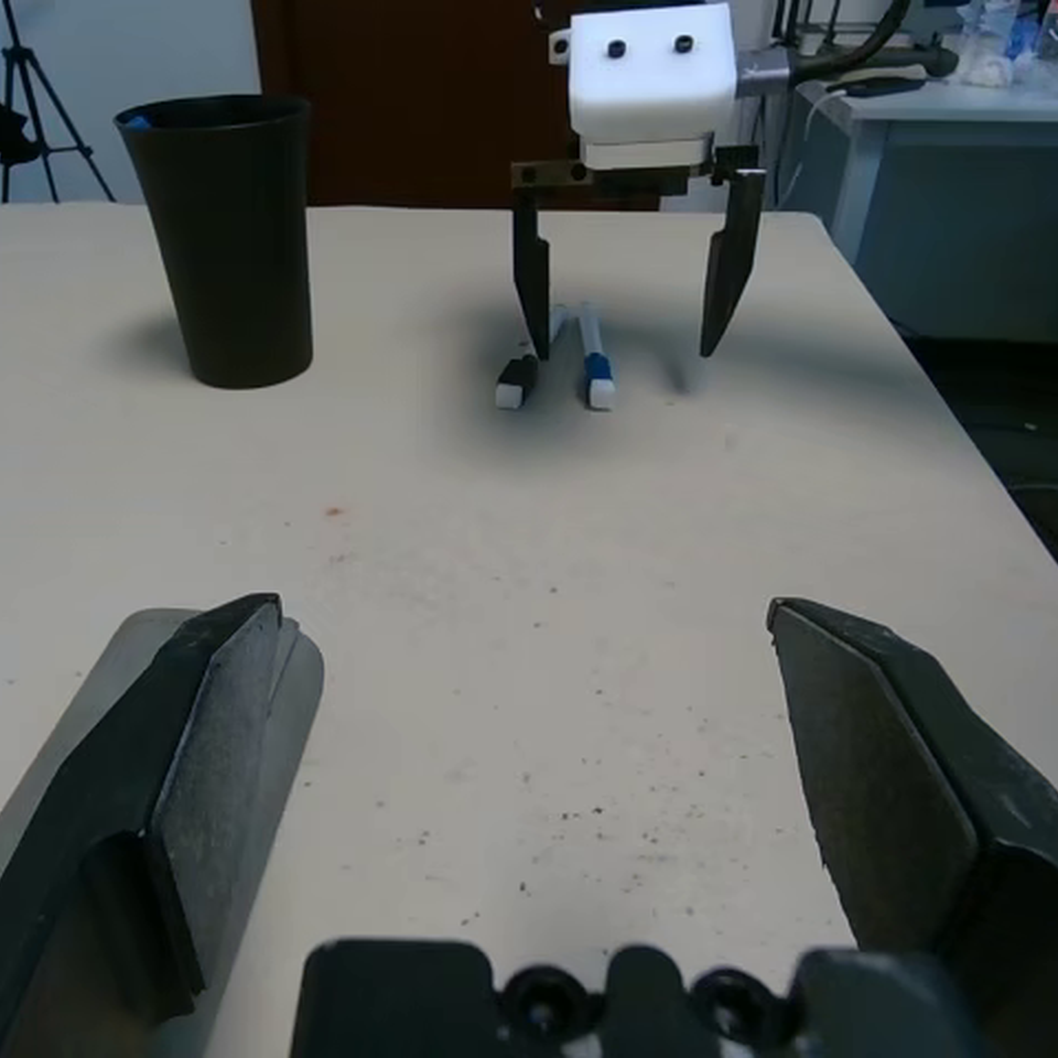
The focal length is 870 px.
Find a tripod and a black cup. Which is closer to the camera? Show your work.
Tripod: pixel (25, 65), depth ≈ 190.7 cm
Black cup: pixel (219, 159), depth ≈ 33.3 cm
Comparison: 33.3 < 190.7
Closer: black cup
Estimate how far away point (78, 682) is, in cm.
24.7
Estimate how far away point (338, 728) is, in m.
0.230
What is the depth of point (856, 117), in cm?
113.2
